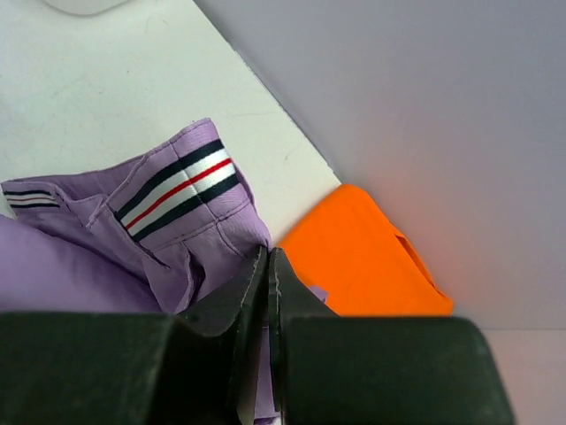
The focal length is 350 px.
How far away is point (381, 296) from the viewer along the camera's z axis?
60.4cm

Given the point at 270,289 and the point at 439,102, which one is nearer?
the point at 270,289

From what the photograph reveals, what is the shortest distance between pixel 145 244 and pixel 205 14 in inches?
24.29

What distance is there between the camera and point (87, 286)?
0.299m

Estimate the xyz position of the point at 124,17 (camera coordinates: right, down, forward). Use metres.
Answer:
(-0.265, -0.333, 0.570)

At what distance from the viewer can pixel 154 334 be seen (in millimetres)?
33

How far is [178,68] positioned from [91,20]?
0.144 metres

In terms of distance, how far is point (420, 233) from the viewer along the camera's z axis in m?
0.636

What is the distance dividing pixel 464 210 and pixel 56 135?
2.011 feet

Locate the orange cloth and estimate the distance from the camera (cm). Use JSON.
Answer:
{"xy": [363, 257], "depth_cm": 60.4}

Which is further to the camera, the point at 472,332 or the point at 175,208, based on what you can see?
the point at 175,208

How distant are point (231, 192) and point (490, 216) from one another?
49.8cm

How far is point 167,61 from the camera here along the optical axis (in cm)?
58.2

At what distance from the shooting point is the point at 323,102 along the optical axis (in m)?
0.603

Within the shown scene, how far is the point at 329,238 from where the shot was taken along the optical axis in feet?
1.910

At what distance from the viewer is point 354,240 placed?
0.603m

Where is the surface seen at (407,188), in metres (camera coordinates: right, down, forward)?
(0.213, -0.051, 0.594)

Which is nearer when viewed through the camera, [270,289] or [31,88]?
[270,289]
